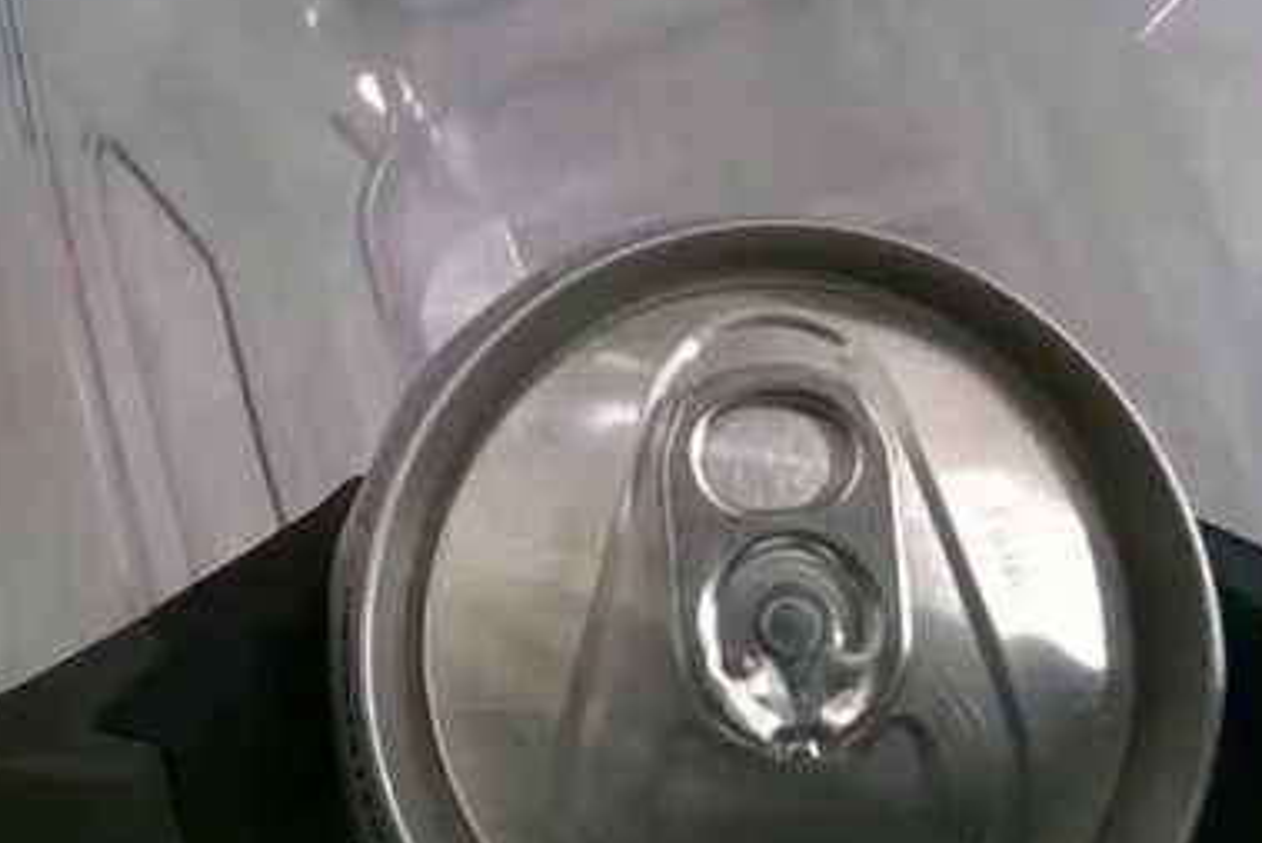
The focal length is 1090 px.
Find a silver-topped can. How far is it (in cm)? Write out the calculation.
Position in the image: (780, 618)
Edges: (337, 576), (1207, 576)
Size in pixels = 1207 - 337 = 870 px
Real size: about 5.9 cm
Depth = focal length * real size / size in pixels = 1090 * 5.9 / 870 = 7.4 cm
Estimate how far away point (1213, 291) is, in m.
0.222
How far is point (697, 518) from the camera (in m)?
0.075
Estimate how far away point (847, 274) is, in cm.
8.0
